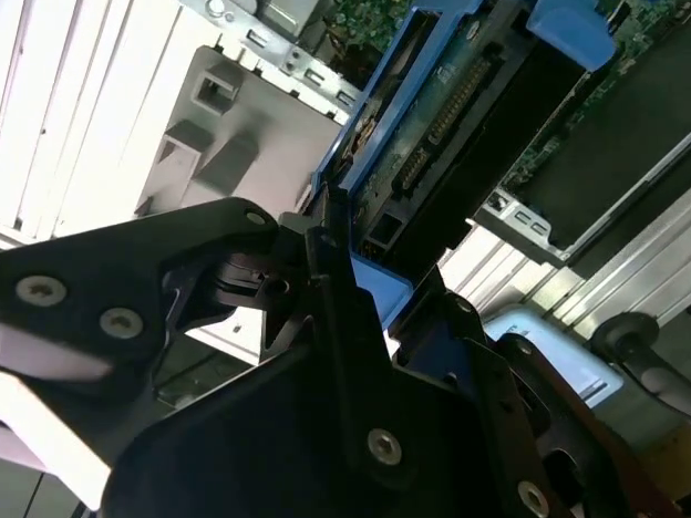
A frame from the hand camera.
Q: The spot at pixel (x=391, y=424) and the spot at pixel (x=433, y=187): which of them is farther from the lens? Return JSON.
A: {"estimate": "spot at pixel (x=433, y=187)"}
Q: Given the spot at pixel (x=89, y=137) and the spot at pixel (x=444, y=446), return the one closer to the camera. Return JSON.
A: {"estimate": "spot at pixel (x=444, y=446)"}
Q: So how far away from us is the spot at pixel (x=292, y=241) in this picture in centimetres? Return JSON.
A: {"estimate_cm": 11.2}
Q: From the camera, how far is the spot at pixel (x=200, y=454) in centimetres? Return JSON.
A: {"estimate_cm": 5.8}
